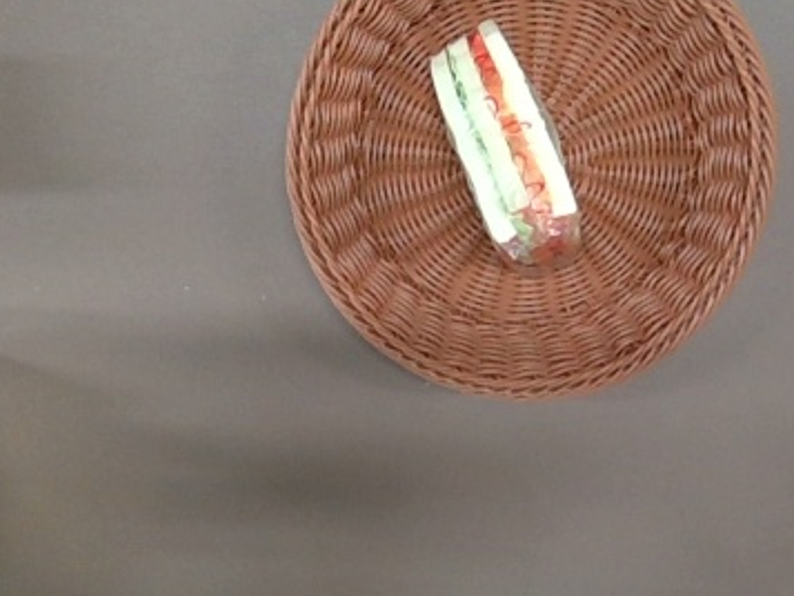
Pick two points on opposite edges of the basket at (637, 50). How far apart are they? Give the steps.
Real span ≈ 28.8 cm
Opposite edges: (288, 146), (772, 146)
Span in the image = 772 - 288 = 484 px
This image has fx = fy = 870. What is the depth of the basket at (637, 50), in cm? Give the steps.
Depth = focal length × real span / span in the image = 870 × 28.8 / 484 = 51.8 cm
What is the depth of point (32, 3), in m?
0.547
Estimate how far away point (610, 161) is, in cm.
55.2
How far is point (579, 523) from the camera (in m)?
0.640
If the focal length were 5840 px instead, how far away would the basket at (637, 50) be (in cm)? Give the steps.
Depth = focal length × real span / span in the image = 5840 × 28.8 / 484 = 347.5 cm
